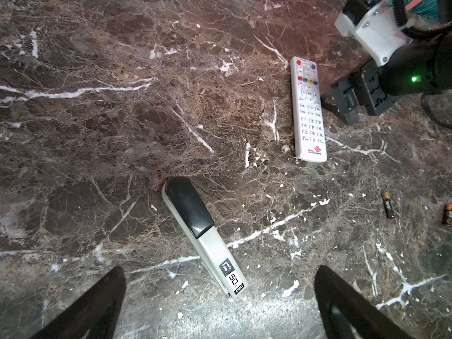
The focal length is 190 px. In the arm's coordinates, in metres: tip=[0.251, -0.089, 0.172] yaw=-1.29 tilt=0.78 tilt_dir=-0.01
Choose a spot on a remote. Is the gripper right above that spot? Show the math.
Remote: pixel (310, 148)
Where the gripper would land: (182, 244)
Gap right in the image ≈ 0.197 m
Gap up in the image ≈ 0.132 m
Image right, in the arm's axes = (cos(yaw), sin(yaw)) = (cos(-1.29), sin(-1.29)) = (0.277, -0.961)
Image up, in the arm's axes = (-sin(yaw), cos(yaw)) = (0.961, 0.277)
Move = gap right × image right + gap up × image up = 0.197 × (0.277, -0.961) + 0.132 × (0.961, 0.277) = (0.181, -0.153) m
Goal = tip + move = (0.251, -0.089) + (0.181, -0.153) = (0.432, -0.242) m
Distance to move = √(0.181² + (-0.153)²) = 0.237 m
Lined up (within 0.02 m)? 0.237 ≥ 0.02, so no
